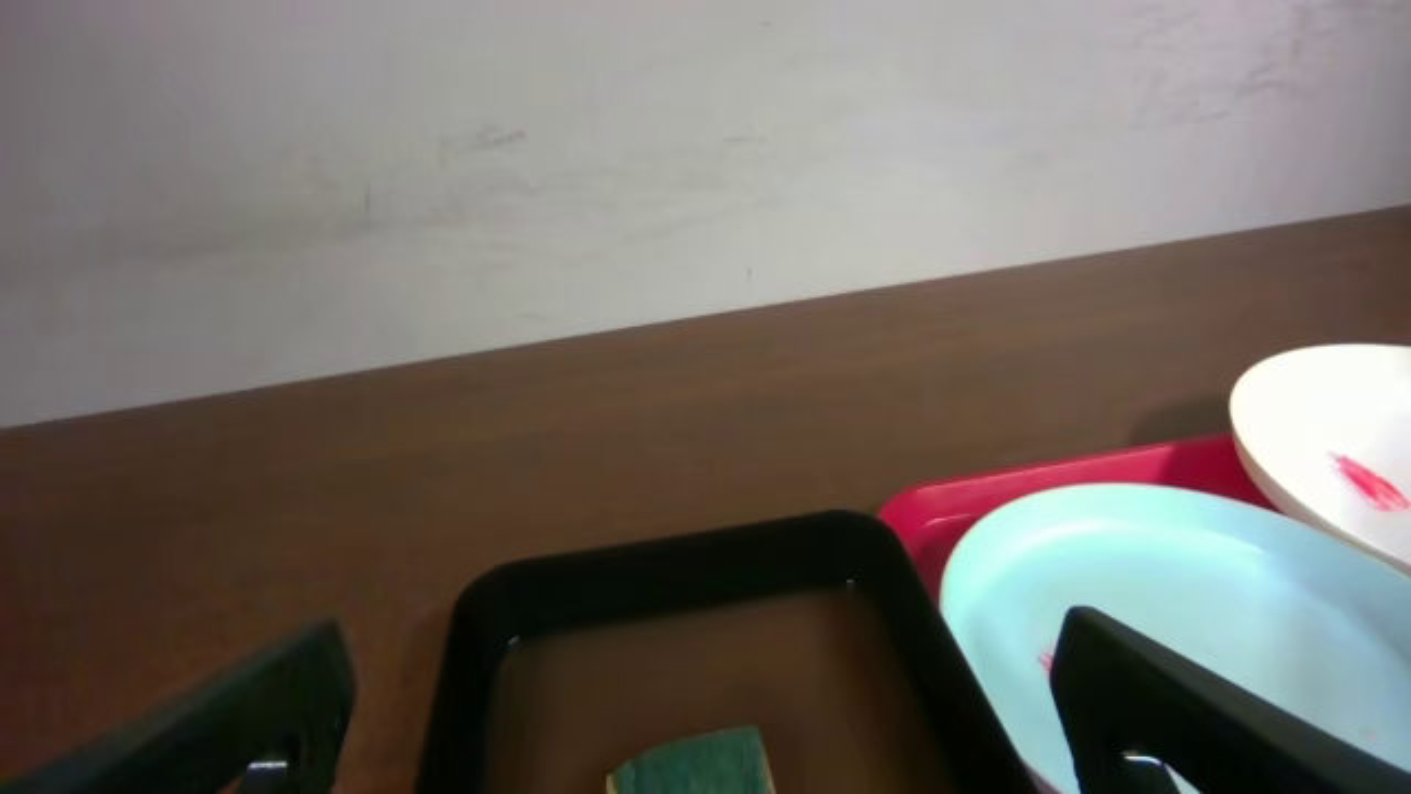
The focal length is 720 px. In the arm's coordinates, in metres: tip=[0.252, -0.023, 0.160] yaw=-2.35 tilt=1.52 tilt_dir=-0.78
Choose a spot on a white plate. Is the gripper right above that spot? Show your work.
White plate: pixel (1319, 400)
Where the gripper would land: below the image
Error right in the image ≈ 0.322 m
Error up in the image ≈ 0.270 m
Image right, in the arm's axes = (cos(yaw), sin(yaw)) = (cos(-2.35), sin(-2.35)) = (-0.703, -0.711)
Image up, in the arm's axes = (-sin(yaw), cos(yaw)) = (0.711, -0.703)
Move = error right · image right + error up · image up = 0.322 · (-0.703, -0.711) + 0.270 · (0.711, -0.703) = (-0.034, -0.419) m
New position = tip + move = (0.252, -0.023) + (-0.034, -0.419) = (0.218, -0.442) m
Distance to move = √((-0.034)² + (-0.419)²) = 0.420 m
Lined up (within 0.02 m)? 0.420 ≥ 0.02, so no
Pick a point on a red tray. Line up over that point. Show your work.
Red tray: pixel (938, 508)
Where the gripper would land: below the image
Error right in the image ≈ 0.105 m
Error up in the image ≈ 0.228 m
Image right, in the arm's axes = (cos(yaw), sin(yaw)) = (cos(-2.35), sin(-2.35)) = (-0.703, -0.711)
Image up, in the arm's axes = (-sin(yaw), cos(yaw)) = (0.711, -0.703)
Move = error right · image right + error up · image up = 0.105 · (-0.703, -0.711) + 0.228 · (0.711, -0.703) = (0.088, -0.235) m
New position = tip + move = (0.252, -0.023) + (0.088, -0.235) = (0.340, -0.258) m
Distance to move = √(0.088² + (-0.235)²) = 0.251 m
Already lined up (within 0.02 m)? 0.251 ≥ 0.02, so no
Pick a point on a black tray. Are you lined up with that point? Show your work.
Black tray: pixel (830, 550)
Where the gripper would land: below the image
Error right in the image ≈ 0.043 m
Error up in the image ≈ 0.184 m
Image right, in the arm's axes = (cos(yaw), sin(yaw)) = (cos(-2.35), sin(-2.35)) = (-0.703, -0.711)
Image up, in the arm's axes = (-sin(yaw), cos(yaw)) = (0.711, -0.703)
Move = error right · image right + error up · image up = 0.043 · (-0.703, -0.711) + 0.184 · (0.711, -0.703) = (0.101, -0.160) m
New position = tip + move = (0.252, -0.023) + (0.101, -0.160) = (0.353, -0.183) m
Distance to move = √(0.101² + (-0.160)²) = 0.189 m
Lined up (within 0.02 m)? 0.189 ≥ 0.02, so no
